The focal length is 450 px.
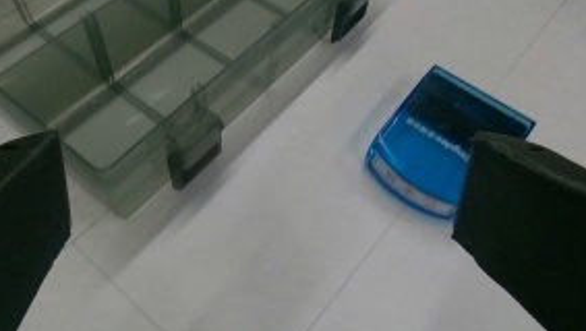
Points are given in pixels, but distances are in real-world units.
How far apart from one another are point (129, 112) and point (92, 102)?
1.9cm

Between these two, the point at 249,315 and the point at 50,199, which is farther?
the point at 249,315

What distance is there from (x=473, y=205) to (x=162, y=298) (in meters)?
0.117

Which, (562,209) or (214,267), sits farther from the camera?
(214,267)

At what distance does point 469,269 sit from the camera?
19.1 cm

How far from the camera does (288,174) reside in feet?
0.662

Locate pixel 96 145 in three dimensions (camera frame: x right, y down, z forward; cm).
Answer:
(-8.9, -0.9, 19.4)

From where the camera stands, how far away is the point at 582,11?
0.293 meters

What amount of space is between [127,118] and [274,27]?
7.9 cm

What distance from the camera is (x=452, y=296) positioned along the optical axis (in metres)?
0.183

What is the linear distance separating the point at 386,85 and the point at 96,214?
0.154 m

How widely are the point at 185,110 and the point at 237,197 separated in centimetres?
4.6

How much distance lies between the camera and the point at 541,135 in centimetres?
23.6

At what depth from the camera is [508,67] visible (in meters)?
0.259

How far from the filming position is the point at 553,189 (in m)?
0.078

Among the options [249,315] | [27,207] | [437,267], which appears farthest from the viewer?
[437,267]

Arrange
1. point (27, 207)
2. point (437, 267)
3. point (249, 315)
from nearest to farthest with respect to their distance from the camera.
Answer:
point (27, 207)
point (249, 315)
point (437, 267)

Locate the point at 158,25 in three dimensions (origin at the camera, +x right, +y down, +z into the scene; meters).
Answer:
(-0.068, -0.070, 0.223)

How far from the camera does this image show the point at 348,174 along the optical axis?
0.207m

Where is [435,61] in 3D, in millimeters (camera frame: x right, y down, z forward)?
(74, -55, 254)

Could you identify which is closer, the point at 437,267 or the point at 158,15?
the point at 437,267

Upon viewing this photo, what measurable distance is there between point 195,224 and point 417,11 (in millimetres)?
181

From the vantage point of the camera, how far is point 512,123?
0.683 feet
